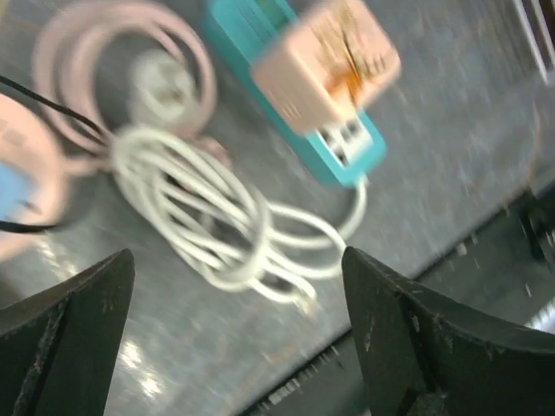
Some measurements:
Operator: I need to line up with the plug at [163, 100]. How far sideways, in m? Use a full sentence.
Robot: Lining my fingers up with the plug at [163, 100] takes a sideways move of 0.039 m left.
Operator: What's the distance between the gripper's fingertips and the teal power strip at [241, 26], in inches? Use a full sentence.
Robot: From the fingertips, the distance to the teal power strip at [241, 26] comes to 6.8 in.
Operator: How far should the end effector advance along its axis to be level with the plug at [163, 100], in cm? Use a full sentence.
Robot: The remaining forward travel before the fingers are even with the plug at [163, 100] is 9.4 cm.
